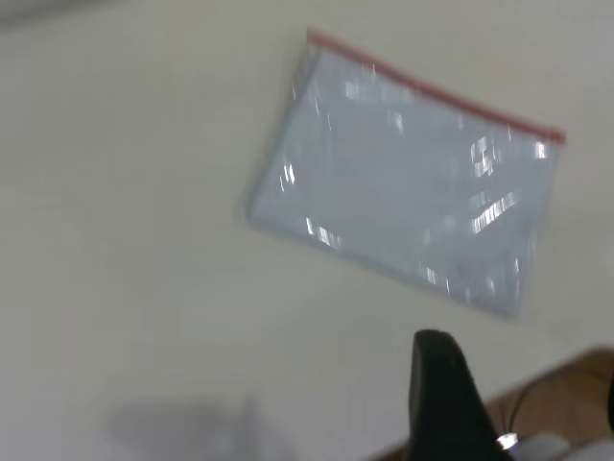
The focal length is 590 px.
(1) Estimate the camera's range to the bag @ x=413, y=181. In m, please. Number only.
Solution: 0.662
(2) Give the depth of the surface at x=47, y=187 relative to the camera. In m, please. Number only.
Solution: 0.596
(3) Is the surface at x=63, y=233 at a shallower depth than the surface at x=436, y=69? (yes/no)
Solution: yes
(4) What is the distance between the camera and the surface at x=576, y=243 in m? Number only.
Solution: 0.684
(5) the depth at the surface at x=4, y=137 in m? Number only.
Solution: 0.601
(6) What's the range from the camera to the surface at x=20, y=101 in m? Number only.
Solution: 0.615
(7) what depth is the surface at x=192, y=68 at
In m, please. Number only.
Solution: 0.662
